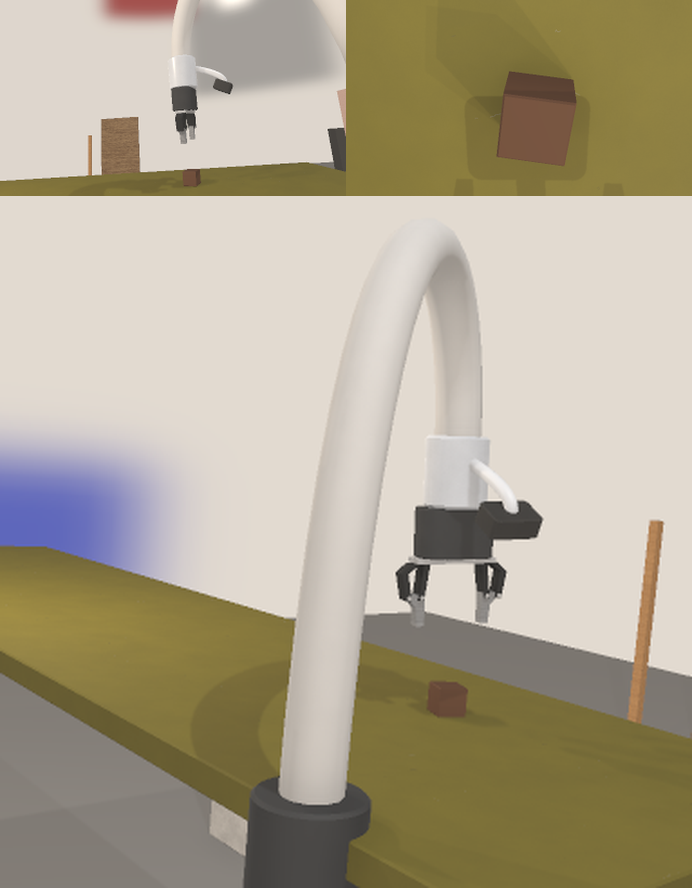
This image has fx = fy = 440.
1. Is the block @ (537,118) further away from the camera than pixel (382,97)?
No
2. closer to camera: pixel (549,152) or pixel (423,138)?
pixel (549,152)
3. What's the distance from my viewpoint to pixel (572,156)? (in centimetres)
23.7
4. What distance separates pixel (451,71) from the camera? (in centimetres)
22.3
